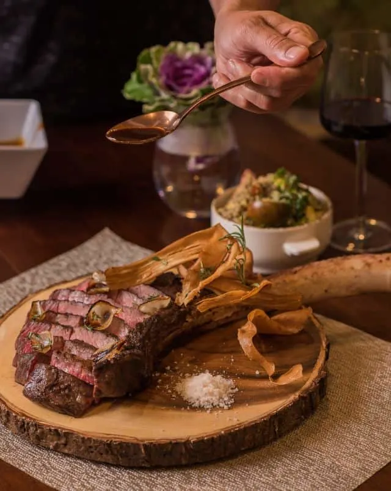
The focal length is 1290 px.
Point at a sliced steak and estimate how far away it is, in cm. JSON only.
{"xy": [108, 347], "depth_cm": 102.8}
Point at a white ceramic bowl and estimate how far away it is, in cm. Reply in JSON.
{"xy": [281, 238], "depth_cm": 123.9}
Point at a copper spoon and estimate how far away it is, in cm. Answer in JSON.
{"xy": [171, 118], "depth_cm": 116.0}
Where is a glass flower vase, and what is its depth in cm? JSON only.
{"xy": [196, 165], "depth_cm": 137.9}
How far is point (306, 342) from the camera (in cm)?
110.0
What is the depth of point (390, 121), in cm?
129.6
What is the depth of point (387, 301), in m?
1.218
